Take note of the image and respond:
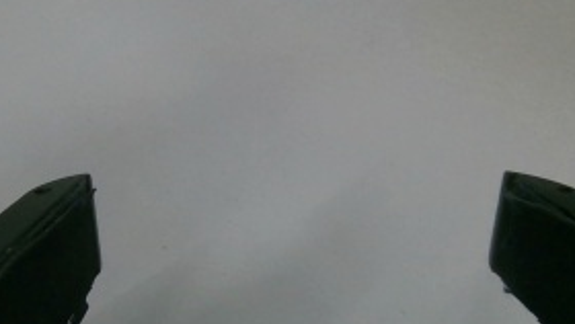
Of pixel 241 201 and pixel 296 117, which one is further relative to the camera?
pixel 296 117

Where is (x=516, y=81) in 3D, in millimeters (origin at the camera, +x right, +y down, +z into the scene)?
(103, -37, 211)

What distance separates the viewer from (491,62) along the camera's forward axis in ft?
0.71

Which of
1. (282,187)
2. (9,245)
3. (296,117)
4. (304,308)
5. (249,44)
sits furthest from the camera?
(249,44)

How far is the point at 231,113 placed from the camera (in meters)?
0.17

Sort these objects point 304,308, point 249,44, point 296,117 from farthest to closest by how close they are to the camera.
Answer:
1. point 249,44
2. point 296,117
3. point 304,308

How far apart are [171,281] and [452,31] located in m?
0.18

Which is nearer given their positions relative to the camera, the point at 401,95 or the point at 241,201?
the point at 241,201

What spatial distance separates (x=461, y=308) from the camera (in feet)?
0.46

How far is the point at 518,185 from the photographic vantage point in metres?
0.09

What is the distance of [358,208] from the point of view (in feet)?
0.51

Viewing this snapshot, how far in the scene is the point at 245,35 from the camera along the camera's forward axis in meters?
0.20

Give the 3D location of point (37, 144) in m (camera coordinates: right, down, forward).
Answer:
(-0.087, -0.006, 0.147)

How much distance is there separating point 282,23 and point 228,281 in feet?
0.42

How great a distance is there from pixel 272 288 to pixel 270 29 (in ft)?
0.40

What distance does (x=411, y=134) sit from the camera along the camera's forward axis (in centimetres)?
18.0

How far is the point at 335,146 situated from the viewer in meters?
0.17

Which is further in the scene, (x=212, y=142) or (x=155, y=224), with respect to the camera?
(x=212, y=142)

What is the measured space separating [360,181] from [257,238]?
44 millimetres

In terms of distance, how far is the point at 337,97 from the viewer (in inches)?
7.31

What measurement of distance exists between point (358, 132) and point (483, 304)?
73 mm

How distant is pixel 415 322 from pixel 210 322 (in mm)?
60

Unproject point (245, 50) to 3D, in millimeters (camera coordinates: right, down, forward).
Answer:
(-19, -49, 194)
